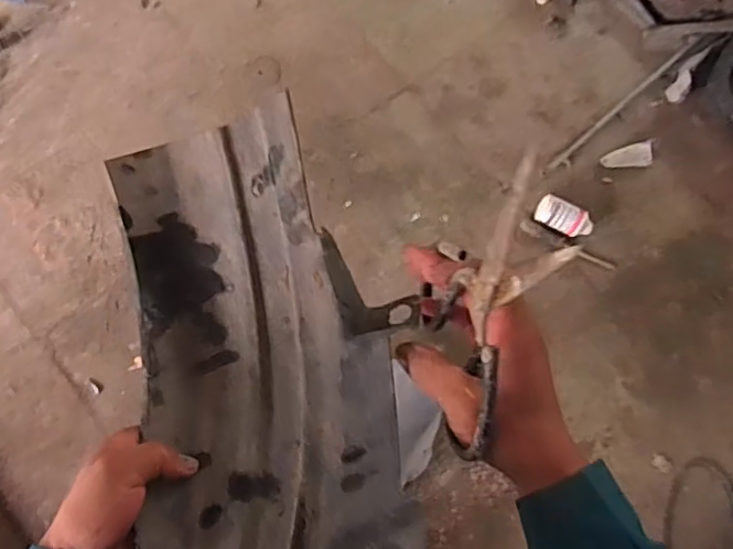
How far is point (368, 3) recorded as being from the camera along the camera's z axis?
201.7 cm

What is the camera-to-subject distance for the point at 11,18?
5.747 feet

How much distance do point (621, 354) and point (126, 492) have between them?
4.794 ft

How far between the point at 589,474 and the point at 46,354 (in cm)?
141.1

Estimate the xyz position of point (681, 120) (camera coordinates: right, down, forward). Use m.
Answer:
(0.819, -0.391, 1.967)

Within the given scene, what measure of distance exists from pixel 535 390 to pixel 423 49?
1.714 m

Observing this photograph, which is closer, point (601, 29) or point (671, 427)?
point (671, 427)

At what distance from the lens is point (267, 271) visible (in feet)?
1.693

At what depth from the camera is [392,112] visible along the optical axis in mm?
1873

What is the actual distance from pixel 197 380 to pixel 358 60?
4.974 feet

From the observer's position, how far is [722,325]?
5.761 feet

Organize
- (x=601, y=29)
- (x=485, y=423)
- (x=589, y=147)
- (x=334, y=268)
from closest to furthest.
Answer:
(x=485, y=423) < (x=334, y=268) < (x=589, y=147) < (x=601, y=29)

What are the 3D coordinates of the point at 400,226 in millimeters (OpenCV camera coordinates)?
(80, -122, 1836)

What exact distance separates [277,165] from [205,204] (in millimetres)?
72

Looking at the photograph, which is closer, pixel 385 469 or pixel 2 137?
pixel 385 469

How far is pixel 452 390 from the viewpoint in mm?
434

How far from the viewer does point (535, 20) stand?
6.666ft

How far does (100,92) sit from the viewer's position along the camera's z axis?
1.680m

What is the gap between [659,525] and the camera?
1566mm

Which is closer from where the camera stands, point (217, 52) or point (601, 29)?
point (217, 52)

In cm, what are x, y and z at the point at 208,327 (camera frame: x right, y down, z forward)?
(-13.0, 4.4, 51.3)

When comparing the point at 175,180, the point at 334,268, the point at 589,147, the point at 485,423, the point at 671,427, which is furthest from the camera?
the point at 589,147

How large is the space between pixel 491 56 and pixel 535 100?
0.179 m
